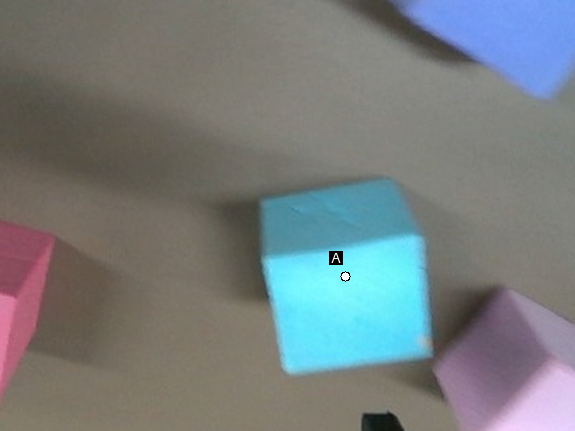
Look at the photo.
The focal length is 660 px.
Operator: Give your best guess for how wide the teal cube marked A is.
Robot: About 6.3cm.
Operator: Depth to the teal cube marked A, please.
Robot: 26.1cm from the camera.
